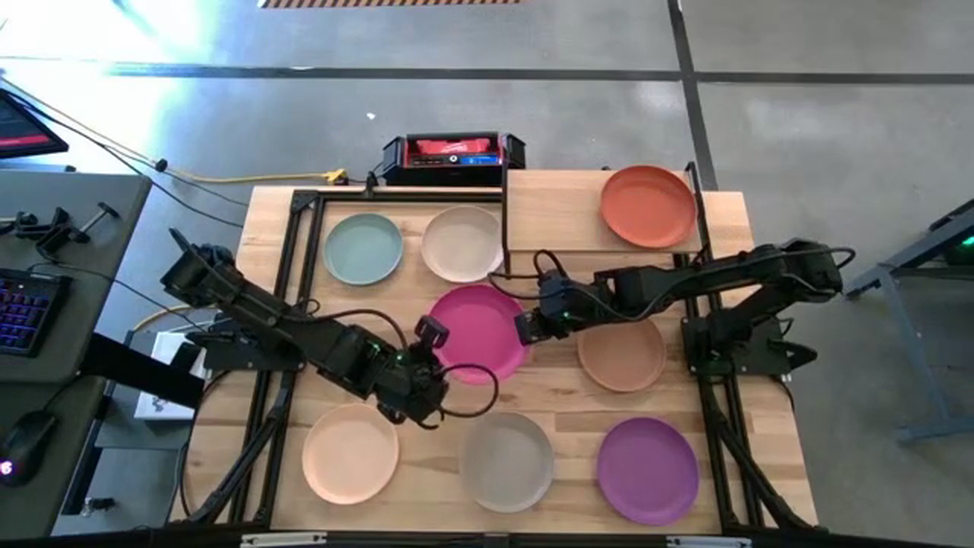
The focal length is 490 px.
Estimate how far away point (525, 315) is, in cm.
79.8
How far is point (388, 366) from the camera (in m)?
0.666
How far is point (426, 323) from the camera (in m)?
0.769
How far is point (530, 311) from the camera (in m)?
0.812
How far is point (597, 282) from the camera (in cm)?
74.6
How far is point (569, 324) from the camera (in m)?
0.810
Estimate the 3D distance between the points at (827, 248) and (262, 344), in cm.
92.9
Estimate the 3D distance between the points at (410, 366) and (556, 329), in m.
0.258
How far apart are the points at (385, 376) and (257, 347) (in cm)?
39.0
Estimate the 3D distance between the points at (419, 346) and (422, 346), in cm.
0.6
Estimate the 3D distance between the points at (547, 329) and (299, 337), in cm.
40.6
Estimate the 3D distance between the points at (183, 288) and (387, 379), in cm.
30.7
